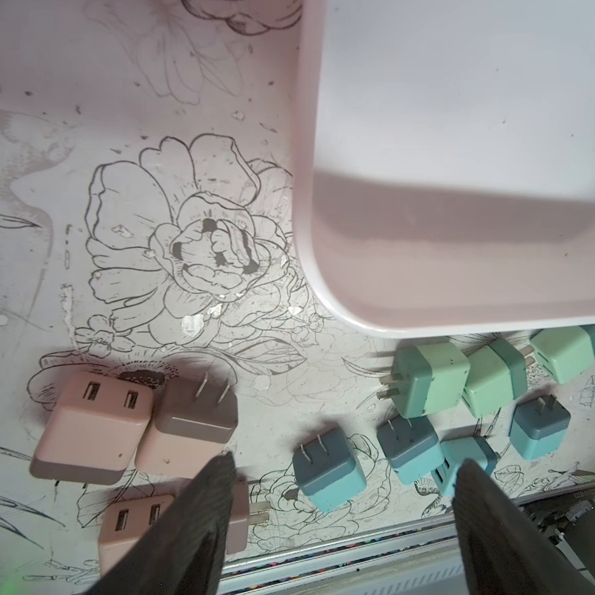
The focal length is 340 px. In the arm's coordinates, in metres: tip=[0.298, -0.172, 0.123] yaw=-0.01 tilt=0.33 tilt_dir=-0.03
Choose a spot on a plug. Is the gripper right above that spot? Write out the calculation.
Plug: pixel (99, 418)
Going straight down, the gripper lands at: (279, 288)
Offset right in the image ≈ -0.093 m
Offset up in the image ≈ -0.039 m
Image right, in the arm's axes = (cos(yaw), sin(yaw)) = (cos(-0.01), sin(-0.01)) = (1.000, -0.010)
Image up, in the arm's axes = (-sin(yaw), cos(yaw)) = (0.010, 1.000)
Move = offset right * image right + offset up * image up = -0.093 * (1.000, -0.010) + (-0.039) * (0.010, 1.000) = (-0.093, -0.038) m
New position = tip + move = (0.298, -0.172) + (-0.093, -0.038) = (0.205, -0.210) m
Distance to move = sqrt((-0.093)^2 + (-0.038)^2) = 0.100 m
Lined up (within 0.02 m)? 0.100 >= 0.02, so no
